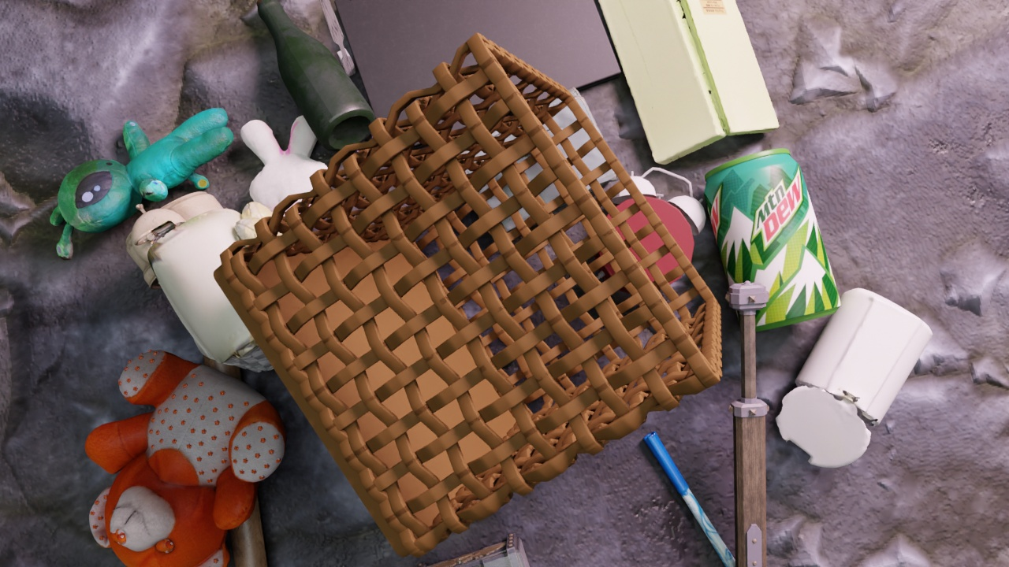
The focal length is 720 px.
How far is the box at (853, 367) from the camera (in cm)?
61.0
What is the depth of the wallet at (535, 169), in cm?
65.8
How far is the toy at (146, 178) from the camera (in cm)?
65.8
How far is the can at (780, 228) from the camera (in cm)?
62.5
